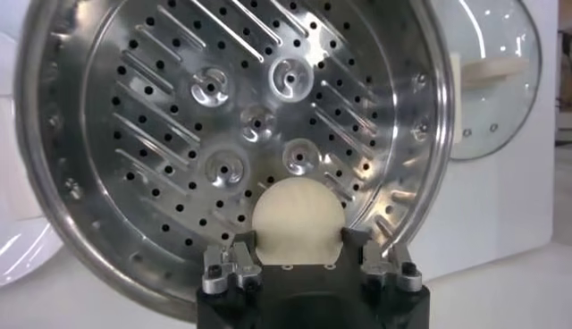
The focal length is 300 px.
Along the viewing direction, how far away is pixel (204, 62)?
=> roughly 25.0 cm
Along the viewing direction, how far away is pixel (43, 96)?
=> roughly 17.9 cm
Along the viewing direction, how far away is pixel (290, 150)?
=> roughly 27.7 cm
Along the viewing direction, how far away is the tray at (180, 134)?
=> roughly 25.5 cm
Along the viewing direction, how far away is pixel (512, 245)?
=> roughly 55.7 cm
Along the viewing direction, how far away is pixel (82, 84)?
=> roughly 22.4 cm
